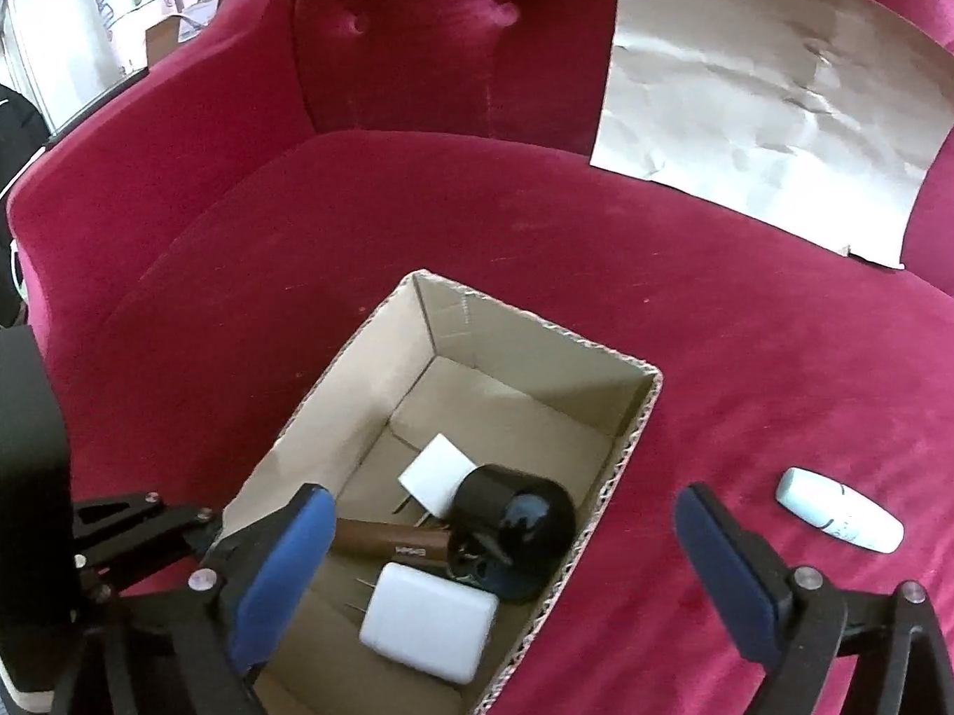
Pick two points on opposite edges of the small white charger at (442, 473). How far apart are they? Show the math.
Actual span ~ 3.0 cm
Opposite edges: (417, 502), (462, 452)
Span in the image = sqrt((462 - 417)**2 + (502 - 452)**2) = 67 px
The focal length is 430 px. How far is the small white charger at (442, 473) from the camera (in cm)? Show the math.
Depth = focal length * actual span / span in the image = 430 * 3.0 / 67 = 19.3 cm
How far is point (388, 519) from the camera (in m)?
0.199
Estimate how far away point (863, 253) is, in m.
0.272
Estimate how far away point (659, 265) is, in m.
0.280
